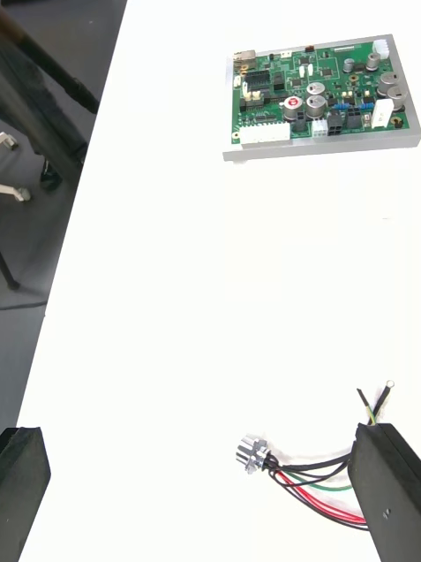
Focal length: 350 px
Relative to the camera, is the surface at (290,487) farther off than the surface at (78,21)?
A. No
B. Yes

A

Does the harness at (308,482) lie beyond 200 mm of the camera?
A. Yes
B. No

A

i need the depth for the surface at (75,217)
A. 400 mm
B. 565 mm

B

